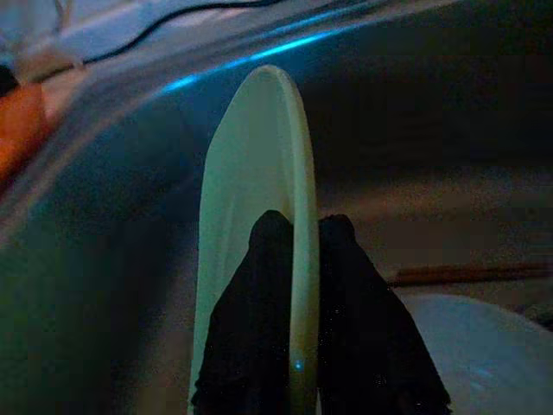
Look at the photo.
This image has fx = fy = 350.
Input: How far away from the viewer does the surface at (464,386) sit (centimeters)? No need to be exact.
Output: 24 cm
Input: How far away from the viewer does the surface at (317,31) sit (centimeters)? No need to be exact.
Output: 25 cm
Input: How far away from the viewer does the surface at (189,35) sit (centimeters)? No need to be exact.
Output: 32 cm
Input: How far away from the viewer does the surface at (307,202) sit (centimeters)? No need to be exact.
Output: 8 cm
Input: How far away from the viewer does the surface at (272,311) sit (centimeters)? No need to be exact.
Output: 6 cm
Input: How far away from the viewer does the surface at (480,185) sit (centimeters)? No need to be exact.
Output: 30 cm
